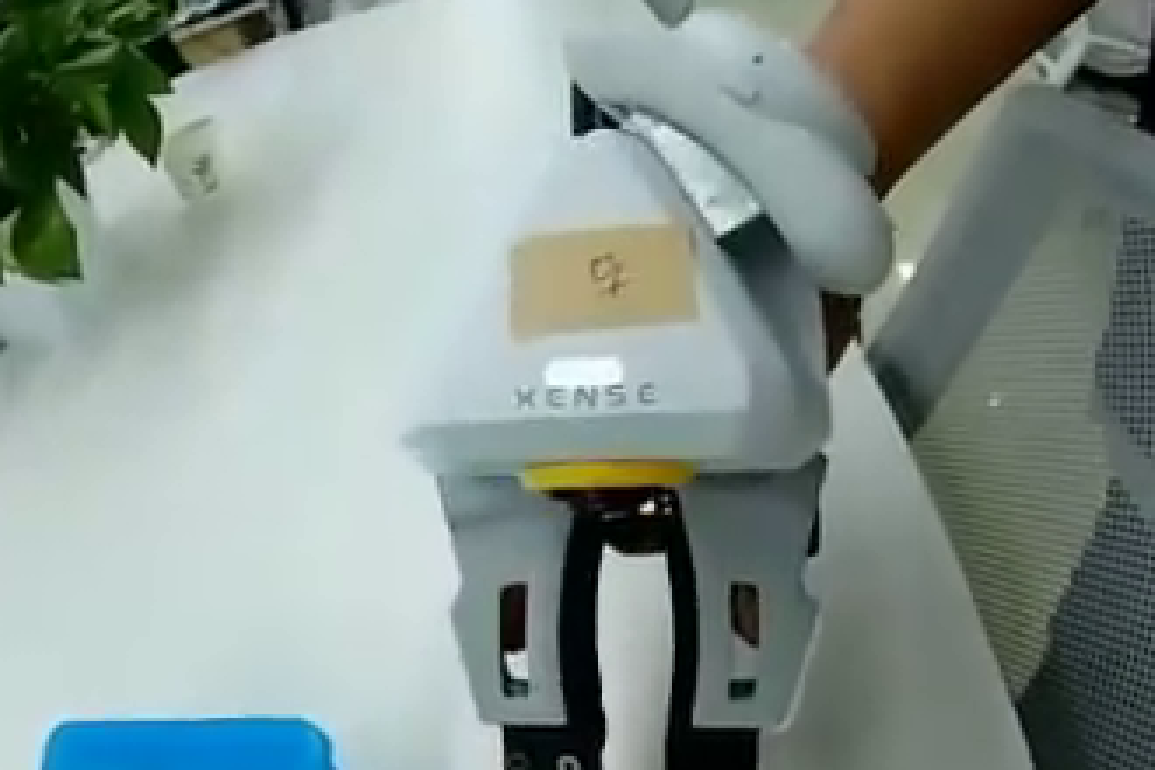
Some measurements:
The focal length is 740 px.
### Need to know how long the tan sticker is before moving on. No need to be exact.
around 30 mm

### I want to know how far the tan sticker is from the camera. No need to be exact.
around 116 mm

